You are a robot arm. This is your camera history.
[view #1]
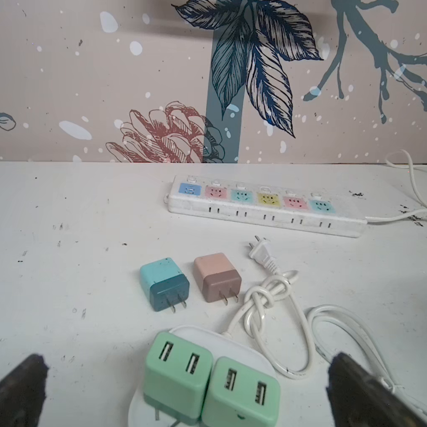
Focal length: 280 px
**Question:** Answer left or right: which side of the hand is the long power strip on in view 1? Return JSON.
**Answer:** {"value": "right"}

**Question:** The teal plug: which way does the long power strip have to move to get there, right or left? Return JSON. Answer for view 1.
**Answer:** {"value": "left"}

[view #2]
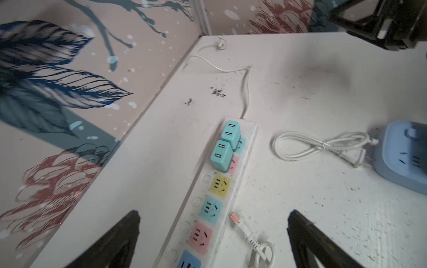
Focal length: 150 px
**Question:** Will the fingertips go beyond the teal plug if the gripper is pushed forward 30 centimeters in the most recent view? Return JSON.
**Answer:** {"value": true}

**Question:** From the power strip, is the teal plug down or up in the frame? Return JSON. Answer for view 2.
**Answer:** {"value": "up"}

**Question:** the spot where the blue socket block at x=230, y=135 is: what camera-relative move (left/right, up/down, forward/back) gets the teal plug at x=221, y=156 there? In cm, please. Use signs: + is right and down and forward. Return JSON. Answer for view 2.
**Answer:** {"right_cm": 1.7, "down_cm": -3.4, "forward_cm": 1.8}

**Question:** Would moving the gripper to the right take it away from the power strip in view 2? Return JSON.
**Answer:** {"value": true}

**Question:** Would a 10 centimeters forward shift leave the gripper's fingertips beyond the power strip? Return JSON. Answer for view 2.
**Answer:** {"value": true}

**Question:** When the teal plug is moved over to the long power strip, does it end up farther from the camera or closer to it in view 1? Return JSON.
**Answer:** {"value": "farther"}

